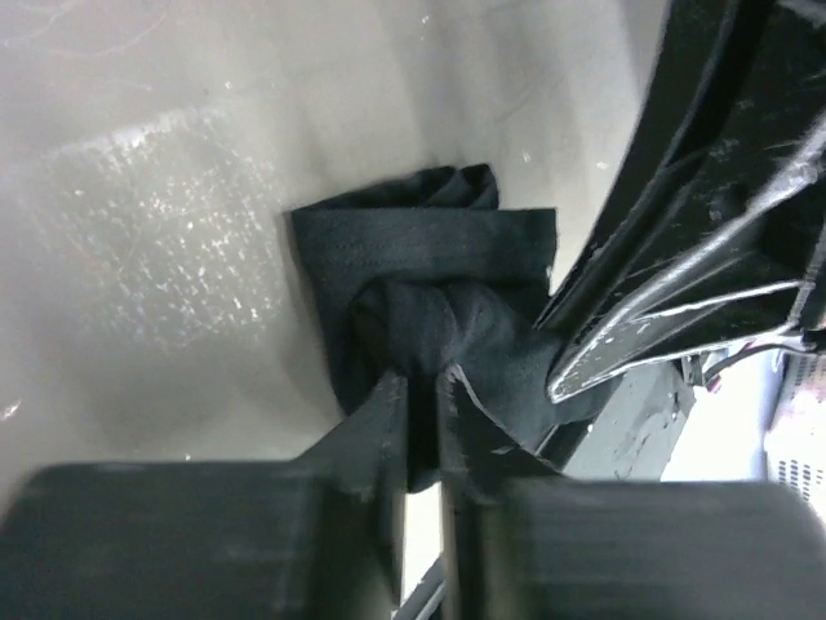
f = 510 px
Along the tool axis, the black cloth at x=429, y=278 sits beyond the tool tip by 3 centimetres.
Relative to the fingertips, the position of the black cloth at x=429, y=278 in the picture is higher.
